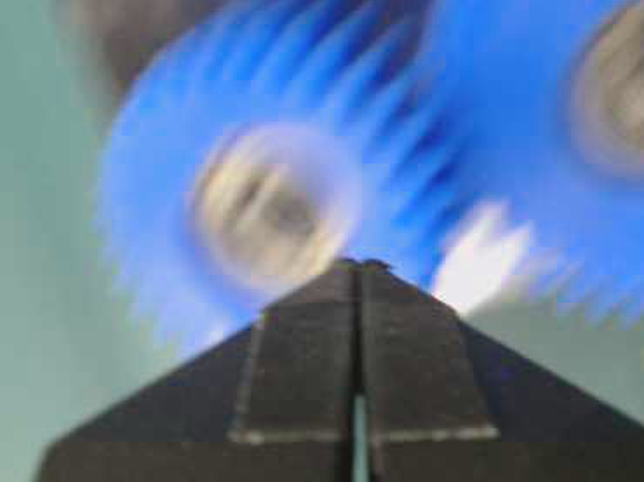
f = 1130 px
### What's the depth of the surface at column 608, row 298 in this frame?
about 21.3 centimetres

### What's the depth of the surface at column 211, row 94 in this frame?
about 19.5 centimetres

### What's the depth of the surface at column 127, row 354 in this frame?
about 29.8 centimetres

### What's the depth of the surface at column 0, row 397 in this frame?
about 30.8 centimetres

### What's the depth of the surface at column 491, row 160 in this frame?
about 20.2 centimetres

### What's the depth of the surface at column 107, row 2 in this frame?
about 23.4 centimetres

